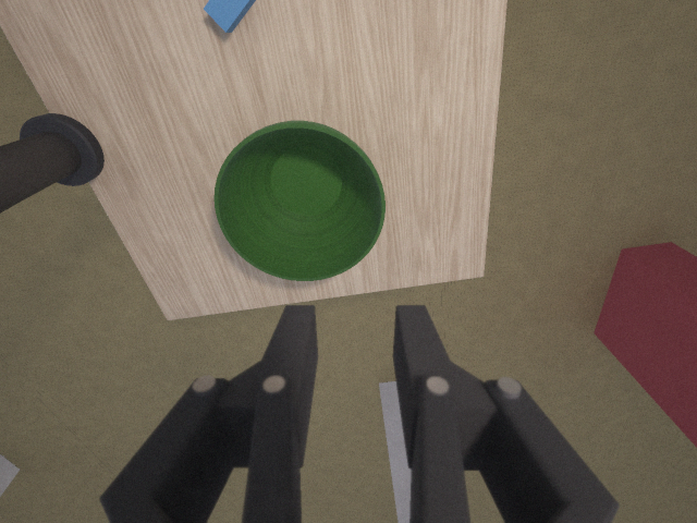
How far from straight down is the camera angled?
Around 33°.
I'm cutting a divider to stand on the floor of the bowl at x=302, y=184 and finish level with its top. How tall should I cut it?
Around 10.3 cm.
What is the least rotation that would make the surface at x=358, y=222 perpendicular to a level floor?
Around 24°.
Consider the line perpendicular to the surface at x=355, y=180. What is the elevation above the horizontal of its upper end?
Around 35°.
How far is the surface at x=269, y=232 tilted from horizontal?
Around 62°.
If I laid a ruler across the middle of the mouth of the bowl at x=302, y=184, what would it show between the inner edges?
Around 19.1 cm.
